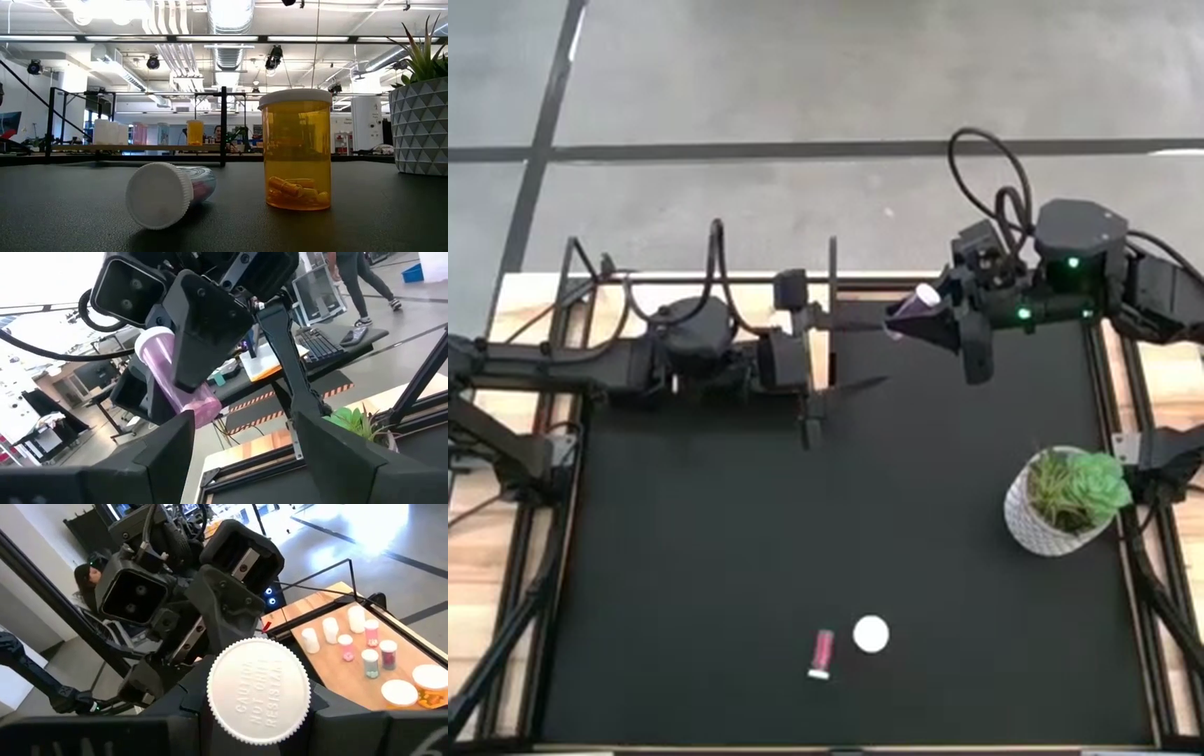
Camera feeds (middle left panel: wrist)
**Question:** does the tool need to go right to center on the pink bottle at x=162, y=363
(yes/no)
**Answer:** no

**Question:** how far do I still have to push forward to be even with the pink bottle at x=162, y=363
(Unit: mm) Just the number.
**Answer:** 16

